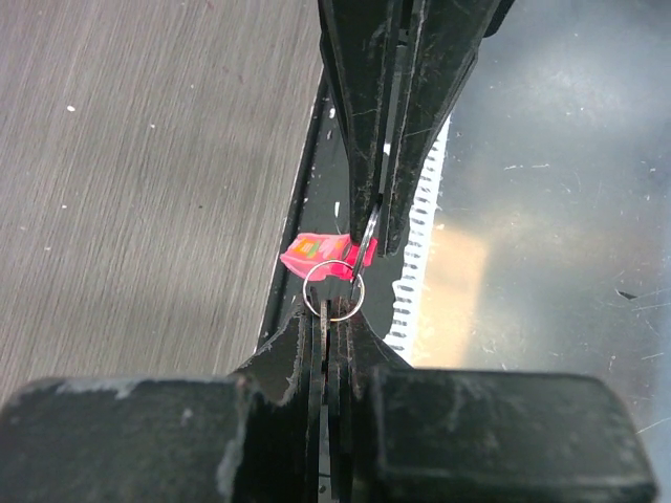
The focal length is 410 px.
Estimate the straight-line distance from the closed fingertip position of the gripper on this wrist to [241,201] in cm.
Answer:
22.8

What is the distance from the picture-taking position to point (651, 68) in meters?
0.50

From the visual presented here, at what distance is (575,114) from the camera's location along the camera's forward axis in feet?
1.51

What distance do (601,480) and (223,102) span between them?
14.99 inches

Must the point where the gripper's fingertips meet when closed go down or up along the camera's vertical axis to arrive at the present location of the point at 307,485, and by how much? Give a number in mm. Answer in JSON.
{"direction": "down", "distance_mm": 27}

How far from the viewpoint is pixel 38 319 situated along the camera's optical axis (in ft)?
1.00

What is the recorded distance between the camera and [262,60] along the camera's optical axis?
0.37 meters

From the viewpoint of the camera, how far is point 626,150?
47.4 centimetres

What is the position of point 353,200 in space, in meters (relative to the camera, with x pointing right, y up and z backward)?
(0.005, 0.015, -0.117)

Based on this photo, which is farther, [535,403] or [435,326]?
[435,326]

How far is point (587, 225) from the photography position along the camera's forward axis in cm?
44.9

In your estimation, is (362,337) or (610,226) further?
(610,226)

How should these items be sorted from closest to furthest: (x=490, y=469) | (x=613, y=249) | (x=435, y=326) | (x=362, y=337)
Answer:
1. (x=490, y=469)
2. (x=362, y=337)
3. (x=435, y=326)
4. (x=613, y=249)

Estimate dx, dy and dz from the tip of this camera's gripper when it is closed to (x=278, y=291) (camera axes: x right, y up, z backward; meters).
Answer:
(-0.047, -0.015, -0.207)

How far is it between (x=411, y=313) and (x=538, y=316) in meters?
0.14

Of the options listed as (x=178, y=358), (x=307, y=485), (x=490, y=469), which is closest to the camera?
(x=490, y=469)

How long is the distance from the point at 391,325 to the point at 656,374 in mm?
324

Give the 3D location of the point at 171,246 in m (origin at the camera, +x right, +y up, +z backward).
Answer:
(-0.135, 0.006, -0.336)

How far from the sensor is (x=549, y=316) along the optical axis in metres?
0.42

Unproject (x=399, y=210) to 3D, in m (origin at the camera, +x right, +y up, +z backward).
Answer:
(0.018, 0.012, -0.116)

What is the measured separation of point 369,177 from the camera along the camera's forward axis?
0.367ft

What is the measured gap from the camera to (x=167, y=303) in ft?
1.08

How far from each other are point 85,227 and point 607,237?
20.36 inches

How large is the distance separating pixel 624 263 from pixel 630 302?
0.04 meters

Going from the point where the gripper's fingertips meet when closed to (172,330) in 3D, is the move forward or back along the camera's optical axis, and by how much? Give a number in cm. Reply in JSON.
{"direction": "forward", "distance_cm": 18.0}

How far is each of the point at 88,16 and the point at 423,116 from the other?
36.6 cm

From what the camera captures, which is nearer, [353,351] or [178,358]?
[353,351]
